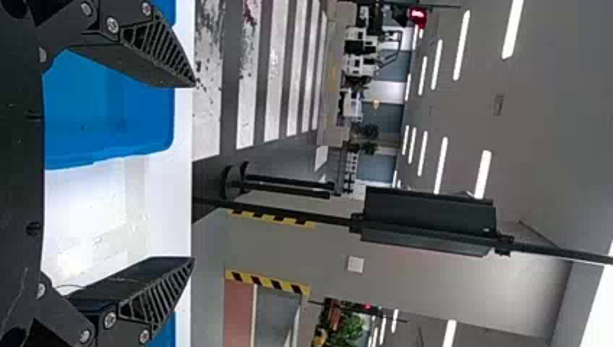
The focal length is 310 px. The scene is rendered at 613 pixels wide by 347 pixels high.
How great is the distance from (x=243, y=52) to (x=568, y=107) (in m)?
2.727

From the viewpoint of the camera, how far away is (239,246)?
276.9 centimetres

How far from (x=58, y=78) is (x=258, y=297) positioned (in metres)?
3.935

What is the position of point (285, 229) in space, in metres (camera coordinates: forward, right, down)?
(2.652, -0.181, 0.482)

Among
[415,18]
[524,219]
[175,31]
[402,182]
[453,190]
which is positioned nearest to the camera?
[175,31]

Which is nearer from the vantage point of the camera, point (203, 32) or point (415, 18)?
point (203, 32)

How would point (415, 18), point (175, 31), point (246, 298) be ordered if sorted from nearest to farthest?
point (175, 31)
point (246, 298)
point (415, 18)

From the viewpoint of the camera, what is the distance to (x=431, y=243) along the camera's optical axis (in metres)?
1.802

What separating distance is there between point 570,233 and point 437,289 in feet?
3.491

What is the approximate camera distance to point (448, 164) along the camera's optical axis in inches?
233.30

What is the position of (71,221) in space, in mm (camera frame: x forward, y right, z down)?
(446, -339, 72)

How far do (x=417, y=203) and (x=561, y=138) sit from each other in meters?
1.774

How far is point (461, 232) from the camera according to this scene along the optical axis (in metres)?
1.681

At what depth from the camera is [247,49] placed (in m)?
2.740

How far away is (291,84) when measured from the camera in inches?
165.75

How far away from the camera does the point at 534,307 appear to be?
7.734 feet

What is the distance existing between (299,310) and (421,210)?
5.695 m

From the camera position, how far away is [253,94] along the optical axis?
9.837ft

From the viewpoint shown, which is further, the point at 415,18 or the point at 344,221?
the point at 415,18

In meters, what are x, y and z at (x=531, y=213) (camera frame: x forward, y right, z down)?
(2.905, 2.102, 0.384)

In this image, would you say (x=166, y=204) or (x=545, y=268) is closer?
(x=166, y=204)

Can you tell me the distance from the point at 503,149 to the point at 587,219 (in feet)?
5.508

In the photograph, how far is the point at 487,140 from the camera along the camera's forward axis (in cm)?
417.5
